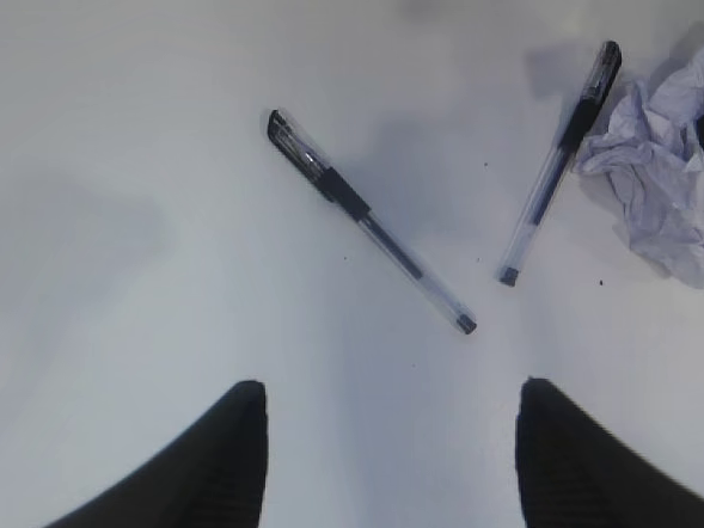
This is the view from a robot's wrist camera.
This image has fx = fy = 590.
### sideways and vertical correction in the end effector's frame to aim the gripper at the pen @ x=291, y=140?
Left 5.0cm / up 2.6cm.

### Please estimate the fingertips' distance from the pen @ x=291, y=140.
About 20.7cm.

